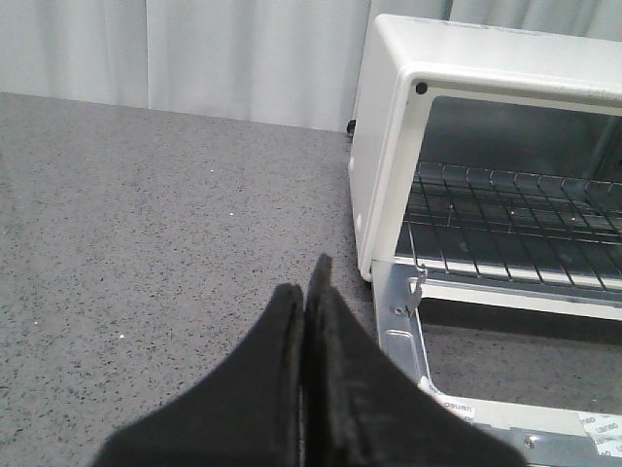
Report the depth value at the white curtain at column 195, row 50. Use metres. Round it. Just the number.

0.69

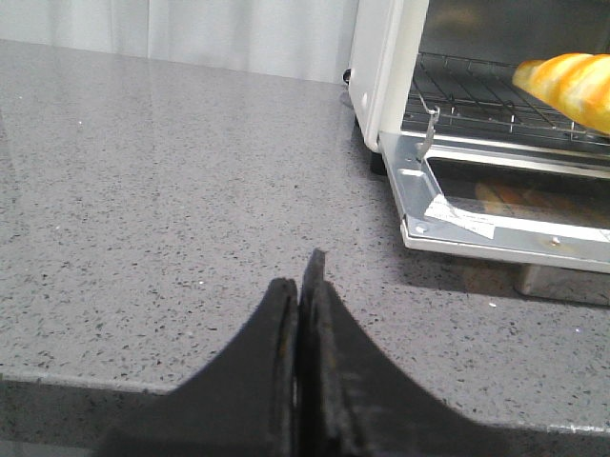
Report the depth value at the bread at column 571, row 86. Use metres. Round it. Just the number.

0.34

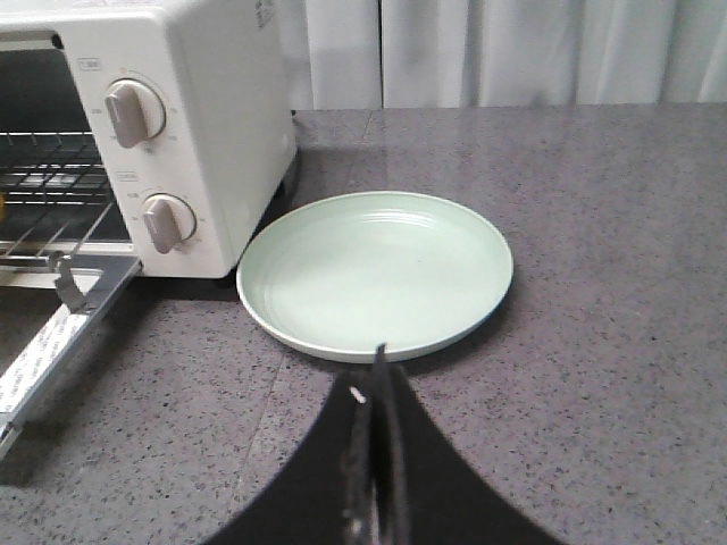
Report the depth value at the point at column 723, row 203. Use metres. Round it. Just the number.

0.48

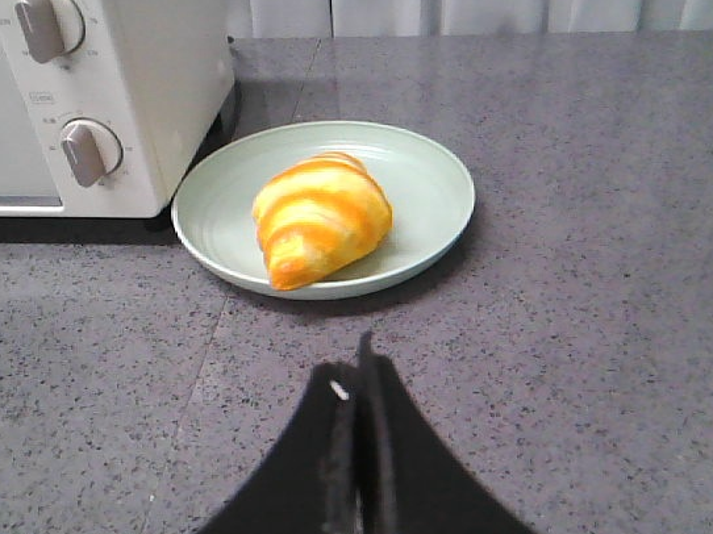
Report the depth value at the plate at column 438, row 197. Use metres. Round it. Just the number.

0.44

